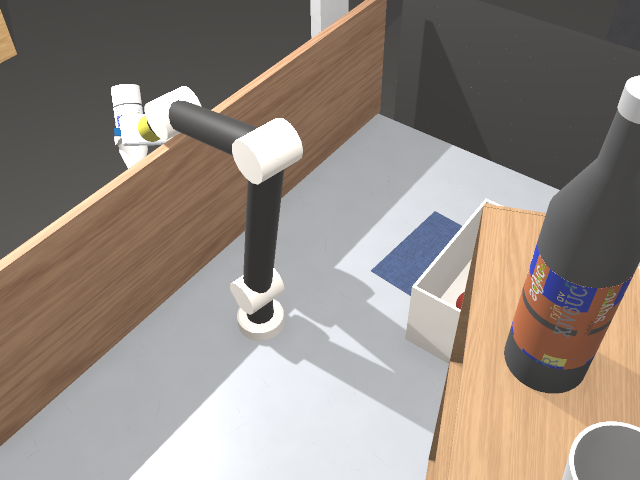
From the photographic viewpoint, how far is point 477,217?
4.839ft

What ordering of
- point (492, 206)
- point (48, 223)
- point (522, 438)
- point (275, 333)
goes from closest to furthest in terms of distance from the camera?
point (522, 438) → point (492, 206) → point (275, 333) → point (48, 223)

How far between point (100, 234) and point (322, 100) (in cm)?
67.8

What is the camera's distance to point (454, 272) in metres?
1.518

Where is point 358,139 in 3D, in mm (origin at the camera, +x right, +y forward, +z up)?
(105, 1902, 273)

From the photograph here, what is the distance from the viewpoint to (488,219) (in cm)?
78.7

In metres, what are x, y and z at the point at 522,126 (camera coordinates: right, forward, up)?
(0.540, 1.863, 0.302)

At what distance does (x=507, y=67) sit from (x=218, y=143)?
0.956 m

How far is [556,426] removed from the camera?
0.611m

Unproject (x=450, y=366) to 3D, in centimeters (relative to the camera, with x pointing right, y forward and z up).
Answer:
(19.1, 102.5, -18.5)

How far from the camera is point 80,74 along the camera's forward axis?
11.662 feet

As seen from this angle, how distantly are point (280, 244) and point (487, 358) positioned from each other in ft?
3.328

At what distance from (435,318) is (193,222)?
1.785 ft

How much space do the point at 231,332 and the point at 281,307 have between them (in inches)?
4.61

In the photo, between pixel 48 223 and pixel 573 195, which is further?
pixel 48 223

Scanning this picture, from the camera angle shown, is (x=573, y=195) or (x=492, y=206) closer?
(x=573, y=195)

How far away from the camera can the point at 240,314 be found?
145.4 centimetres

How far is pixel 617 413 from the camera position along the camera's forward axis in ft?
2.030

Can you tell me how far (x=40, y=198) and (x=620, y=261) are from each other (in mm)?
2794

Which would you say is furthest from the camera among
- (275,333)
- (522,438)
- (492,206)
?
(275,333)

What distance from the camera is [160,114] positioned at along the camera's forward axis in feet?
4.113

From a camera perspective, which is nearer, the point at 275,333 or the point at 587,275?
the point at 587,275

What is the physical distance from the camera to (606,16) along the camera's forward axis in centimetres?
387.9
